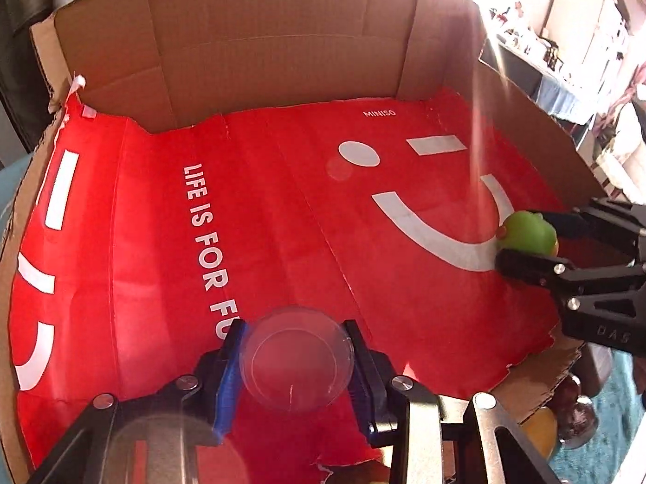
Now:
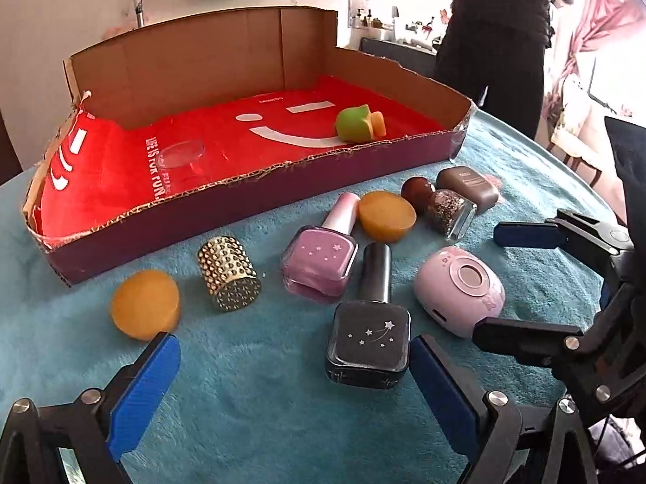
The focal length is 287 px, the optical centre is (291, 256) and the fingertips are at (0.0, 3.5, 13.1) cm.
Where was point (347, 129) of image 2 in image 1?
[524, 243]
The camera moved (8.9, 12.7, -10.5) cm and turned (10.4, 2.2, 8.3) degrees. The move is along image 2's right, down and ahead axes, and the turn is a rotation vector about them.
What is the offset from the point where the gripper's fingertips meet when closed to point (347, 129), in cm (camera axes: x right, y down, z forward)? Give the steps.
In image 1: (524, 243)
Lens distortion: too large to triangulate
Estimated depth ≈ 25.8 cm
Right of the camera ≈ 5.5 cm
Down from the camera ≈ -12.5 cm
From the fingertips = (right, down, depth) - fingertips = (5.5, -12.5, 25.8) - (0.0, 3.5, 13.1) = (5.5, -16.0, 12.7) cm
Between the fingers? no
